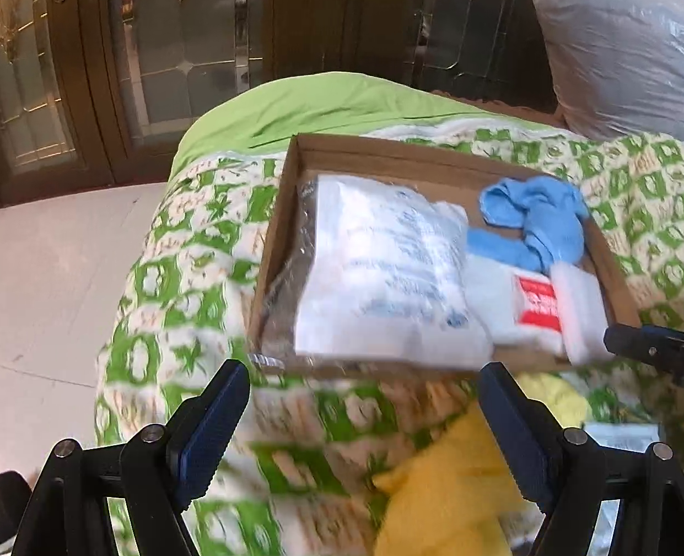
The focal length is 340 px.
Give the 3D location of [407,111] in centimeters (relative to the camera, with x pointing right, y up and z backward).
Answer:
(7.4, 19.5, -35.8)

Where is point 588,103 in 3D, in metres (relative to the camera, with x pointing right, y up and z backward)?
(0.435, 0.318, -0.428)

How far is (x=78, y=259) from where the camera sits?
0.836 metres

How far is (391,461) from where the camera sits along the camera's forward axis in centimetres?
17.1

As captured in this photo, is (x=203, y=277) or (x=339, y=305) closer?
(x=339, y=305)

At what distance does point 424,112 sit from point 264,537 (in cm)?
42.0

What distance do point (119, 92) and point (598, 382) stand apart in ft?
4.461

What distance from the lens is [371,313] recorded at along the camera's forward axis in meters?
0.165

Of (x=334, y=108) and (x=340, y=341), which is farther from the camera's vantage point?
(x=334, y=108)

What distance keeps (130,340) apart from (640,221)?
1.628 ft

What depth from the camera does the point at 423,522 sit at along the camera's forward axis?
124mm

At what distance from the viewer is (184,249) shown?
24.2cm

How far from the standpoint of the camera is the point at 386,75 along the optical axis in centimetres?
91.4

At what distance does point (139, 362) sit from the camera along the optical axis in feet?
0.623

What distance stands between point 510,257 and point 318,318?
6.77 inches

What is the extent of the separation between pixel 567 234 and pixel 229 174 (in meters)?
0.326

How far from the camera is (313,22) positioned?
2.505 ft

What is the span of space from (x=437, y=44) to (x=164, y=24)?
0.848 metres

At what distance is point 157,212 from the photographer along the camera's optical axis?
33.4cm

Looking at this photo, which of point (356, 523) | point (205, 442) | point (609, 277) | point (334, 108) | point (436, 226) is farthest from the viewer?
point (334, 108)

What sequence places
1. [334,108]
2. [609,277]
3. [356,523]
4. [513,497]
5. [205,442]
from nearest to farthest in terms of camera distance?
[205,442] < [513,497] < [356,523] < [609,277] < [334,108]

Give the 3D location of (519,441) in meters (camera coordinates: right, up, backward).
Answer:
(0.046, -0.043, -0.073)

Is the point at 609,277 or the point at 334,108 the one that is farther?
the point at 334,108
